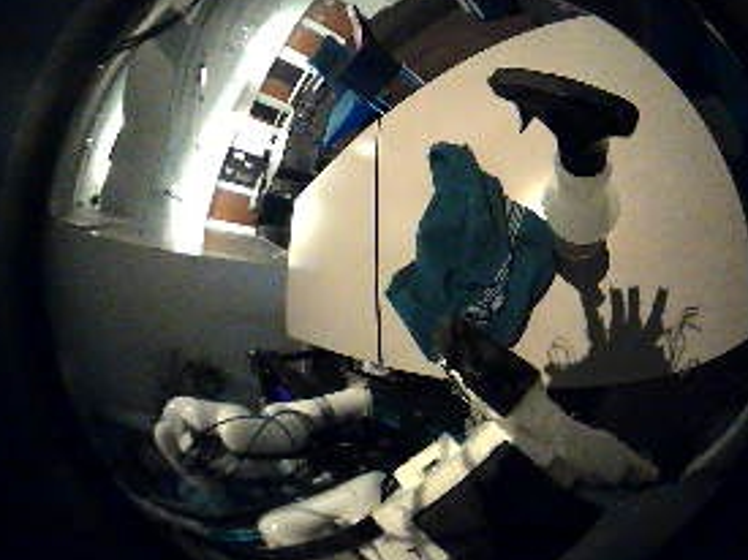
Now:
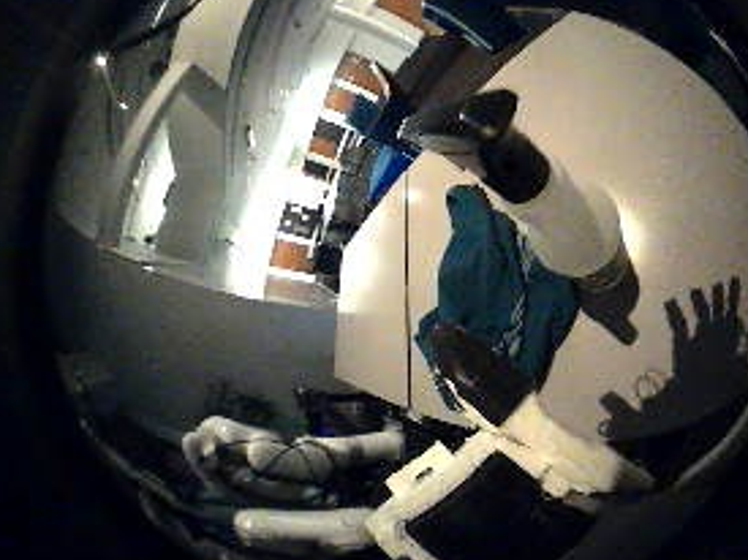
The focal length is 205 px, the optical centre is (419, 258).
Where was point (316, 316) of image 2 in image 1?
[260, 272]
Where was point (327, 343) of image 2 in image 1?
[274, 300]
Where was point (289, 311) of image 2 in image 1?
[231, 267]
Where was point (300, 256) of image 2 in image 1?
[241, 207]
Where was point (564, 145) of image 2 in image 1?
hidden
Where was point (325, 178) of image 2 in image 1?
[273, 121]
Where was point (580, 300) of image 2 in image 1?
[559, 265]
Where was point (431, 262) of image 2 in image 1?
[405, 217]
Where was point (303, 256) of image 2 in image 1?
[244, 207]
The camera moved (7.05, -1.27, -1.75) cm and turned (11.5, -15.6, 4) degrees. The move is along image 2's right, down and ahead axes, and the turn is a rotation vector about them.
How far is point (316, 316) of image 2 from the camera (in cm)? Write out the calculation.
Match in image 1: (260, 272)
Lens distortion: too large to triangulate
Depth by eye ≈ 203.4 cm
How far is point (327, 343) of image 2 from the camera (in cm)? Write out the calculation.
Match in image 1: (274, 300)
Lens distortion: too large to triangulate
Depth by eye ≈ 204.4 cm
